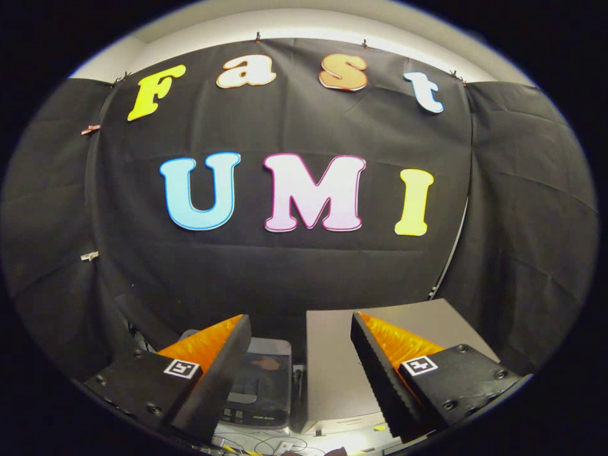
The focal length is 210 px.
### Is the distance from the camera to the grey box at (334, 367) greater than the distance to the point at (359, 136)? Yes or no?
no

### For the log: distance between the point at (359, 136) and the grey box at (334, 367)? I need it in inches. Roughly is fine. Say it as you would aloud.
thirty-one inches

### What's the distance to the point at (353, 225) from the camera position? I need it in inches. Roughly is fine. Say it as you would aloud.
thirty inches

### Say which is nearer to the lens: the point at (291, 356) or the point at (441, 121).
the point at (291, 356)

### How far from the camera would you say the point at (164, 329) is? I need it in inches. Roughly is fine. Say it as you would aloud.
thirty-one inches

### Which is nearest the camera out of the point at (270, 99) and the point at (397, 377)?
the point at (397, 377)

